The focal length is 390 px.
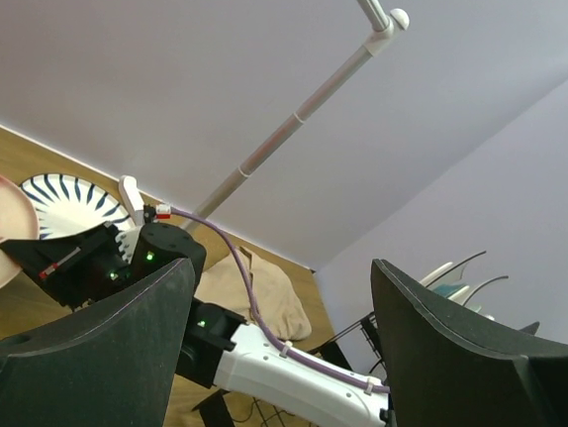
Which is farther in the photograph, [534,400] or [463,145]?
[463,145]

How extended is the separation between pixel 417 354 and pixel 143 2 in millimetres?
670

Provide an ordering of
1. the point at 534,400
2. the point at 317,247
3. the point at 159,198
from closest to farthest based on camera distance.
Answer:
the point at 534,400
the point at 159,198
the point at 317,247

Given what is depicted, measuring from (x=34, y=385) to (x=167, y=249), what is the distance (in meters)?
0.338

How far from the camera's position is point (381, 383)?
1.344ft

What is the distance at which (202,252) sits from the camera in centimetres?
41.5

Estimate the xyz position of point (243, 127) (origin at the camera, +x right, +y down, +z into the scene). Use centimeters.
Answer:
(-8.1, -17.6, 79.9)

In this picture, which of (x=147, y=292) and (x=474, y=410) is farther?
(x=147, y=292)

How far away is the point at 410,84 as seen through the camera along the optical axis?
82.7cm

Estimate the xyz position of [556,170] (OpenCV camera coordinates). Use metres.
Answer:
(0.639, -0.100, 0.879)

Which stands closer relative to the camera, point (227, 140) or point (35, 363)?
point (35, 363)

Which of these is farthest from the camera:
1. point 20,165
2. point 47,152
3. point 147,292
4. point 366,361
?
point 366,361

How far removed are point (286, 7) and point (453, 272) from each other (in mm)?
539

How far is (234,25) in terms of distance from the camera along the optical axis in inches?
25.90

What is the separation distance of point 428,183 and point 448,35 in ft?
1.382

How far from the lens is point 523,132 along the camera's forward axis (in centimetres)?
96.0

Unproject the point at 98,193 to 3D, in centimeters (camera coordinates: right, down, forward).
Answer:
(-33.8, -3.6, 71.6)

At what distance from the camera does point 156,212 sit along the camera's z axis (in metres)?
0.525

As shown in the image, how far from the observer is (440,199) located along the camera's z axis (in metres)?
1.045

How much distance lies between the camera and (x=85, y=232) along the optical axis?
0.469m

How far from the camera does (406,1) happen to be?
0.695m

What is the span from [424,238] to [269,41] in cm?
65.1

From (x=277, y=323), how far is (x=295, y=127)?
46.0cm
